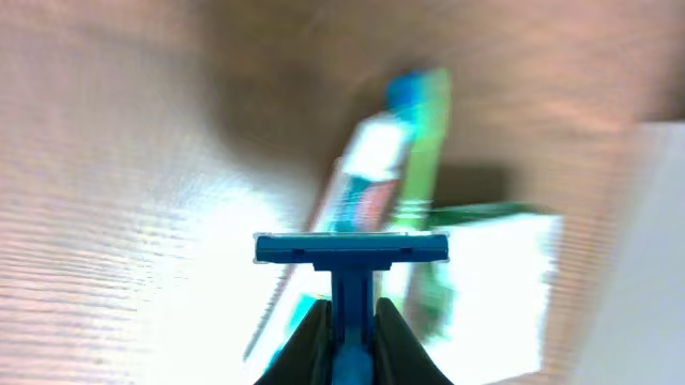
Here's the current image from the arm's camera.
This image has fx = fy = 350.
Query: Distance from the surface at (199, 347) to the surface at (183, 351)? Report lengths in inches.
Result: 0.3 in
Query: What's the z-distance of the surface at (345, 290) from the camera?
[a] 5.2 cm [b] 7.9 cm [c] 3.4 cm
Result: b
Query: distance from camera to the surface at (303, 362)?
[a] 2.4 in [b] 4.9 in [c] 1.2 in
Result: a
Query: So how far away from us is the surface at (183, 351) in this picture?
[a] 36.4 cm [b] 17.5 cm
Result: b
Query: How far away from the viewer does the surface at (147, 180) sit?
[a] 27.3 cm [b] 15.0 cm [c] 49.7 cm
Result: b
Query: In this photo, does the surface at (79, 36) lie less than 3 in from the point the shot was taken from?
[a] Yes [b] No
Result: b
